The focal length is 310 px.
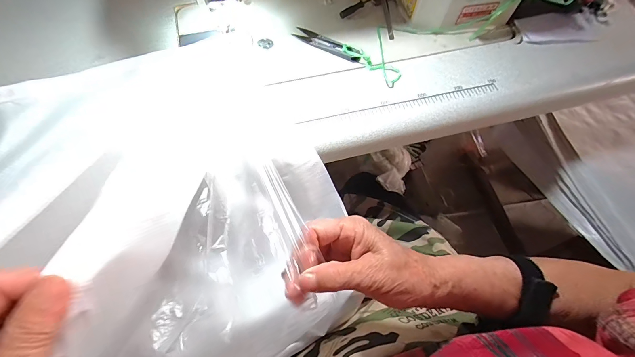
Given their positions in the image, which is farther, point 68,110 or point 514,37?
point 514,37

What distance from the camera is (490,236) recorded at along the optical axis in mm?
906

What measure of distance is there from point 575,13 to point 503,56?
0.448 ft

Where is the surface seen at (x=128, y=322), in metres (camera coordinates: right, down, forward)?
(-0.162, 0.123, 0.263)

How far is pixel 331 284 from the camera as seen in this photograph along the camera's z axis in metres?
0.225

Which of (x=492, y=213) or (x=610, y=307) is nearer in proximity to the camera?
(x=610, y=307)

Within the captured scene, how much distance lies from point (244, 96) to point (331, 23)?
0.168 meters

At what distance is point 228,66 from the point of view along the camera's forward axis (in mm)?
402

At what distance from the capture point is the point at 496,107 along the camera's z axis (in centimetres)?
37.5

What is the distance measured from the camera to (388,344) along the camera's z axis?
1.014ft

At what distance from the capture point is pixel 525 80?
15.09 inches

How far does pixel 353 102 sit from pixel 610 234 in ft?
1.505

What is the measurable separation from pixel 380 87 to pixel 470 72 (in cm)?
11.9

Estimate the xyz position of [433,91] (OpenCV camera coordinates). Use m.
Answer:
(0.144, -0.108, 0.381)

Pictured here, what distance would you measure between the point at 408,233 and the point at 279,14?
1.205 feet

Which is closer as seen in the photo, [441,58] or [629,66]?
[441,58]

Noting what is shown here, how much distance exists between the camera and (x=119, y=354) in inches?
10.03

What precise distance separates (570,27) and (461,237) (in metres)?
0.631

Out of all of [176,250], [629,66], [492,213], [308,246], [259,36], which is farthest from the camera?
[492,213]

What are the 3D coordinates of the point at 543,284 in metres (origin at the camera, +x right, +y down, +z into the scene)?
(0.191, 0.090, 0.259)

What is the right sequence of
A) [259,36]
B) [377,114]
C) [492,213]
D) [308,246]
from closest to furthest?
[308,246]
[377,114]
[259,36]
[492,213]

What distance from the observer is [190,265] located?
0.989 feet

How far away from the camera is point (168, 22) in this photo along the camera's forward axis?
1.399 feet
